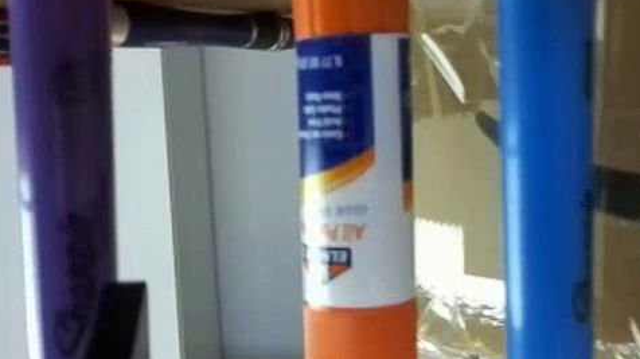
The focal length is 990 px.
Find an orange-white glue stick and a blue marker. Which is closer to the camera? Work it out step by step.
Orange-white glue stick: pixel (359, 178), depth ≈ 22.2 cm
Blue marker: pixel (547, 164), depth ≈ 18.7 cm
Comparison: 18.7 < 22.2
Closer: blue marker
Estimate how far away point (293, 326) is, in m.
2.75
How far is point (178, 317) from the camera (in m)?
2.44
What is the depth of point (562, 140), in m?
0.19
